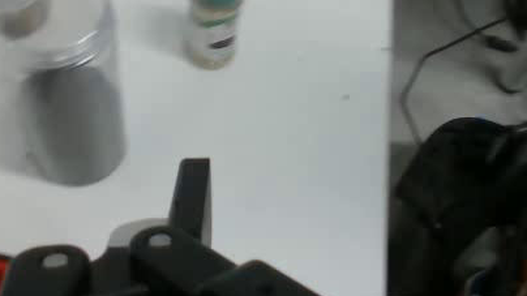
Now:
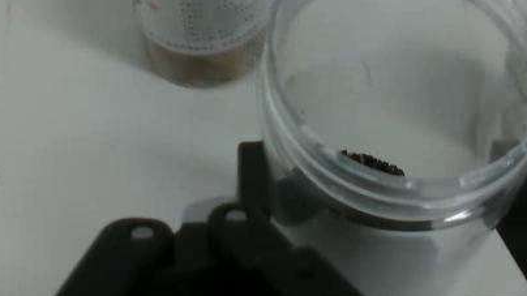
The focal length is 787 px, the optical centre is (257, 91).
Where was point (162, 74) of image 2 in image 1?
out of view
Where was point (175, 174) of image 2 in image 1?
out of view
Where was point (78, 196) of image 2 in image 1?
out of view
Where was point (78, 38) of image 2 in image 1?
out of view
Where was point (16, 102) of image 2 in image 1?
out of view
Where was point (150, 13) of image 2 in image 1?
out of view
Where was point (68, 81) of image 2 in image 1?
out of view
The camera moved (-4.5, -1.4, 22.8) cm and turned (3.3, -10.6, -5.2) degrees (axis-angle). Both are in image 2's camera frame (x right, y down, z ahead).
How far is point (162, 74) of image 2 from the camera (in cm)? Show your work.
Match in image 1: out of view, so can't triangulate
Estimated depth: about 36.5 cm
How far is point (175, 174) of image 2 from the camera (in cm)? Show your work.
Match in image 1: out of view, so can't triangulate
Estimated depth: about 34.5 cm
